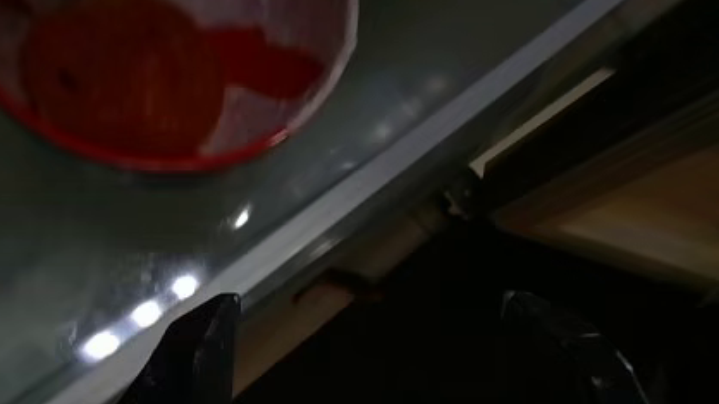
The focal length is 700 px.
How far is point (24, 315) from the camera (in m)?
0.288
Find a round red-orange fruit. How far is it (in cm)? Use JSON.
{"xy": [121, 71], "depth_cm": 29.6}
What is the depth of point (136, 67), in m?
0.299
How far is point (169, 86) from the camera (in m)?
0.301
